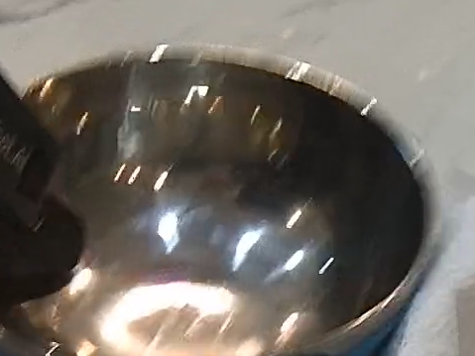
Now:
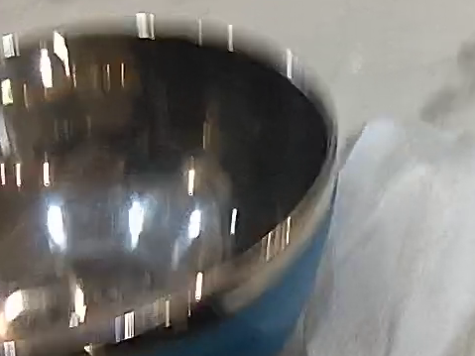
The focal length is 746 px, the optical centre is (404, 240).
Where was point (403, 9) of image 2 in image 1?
out of view
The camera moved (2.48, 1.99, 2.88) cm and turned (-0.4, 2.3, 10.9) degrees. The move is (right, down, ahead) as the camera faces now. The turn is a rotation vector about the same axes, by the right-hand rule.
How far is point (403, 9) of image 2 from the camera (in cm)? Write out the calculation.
Same point in image 1: out of view, so can't triangulate
Depth by eye ≈ 49.8 cm
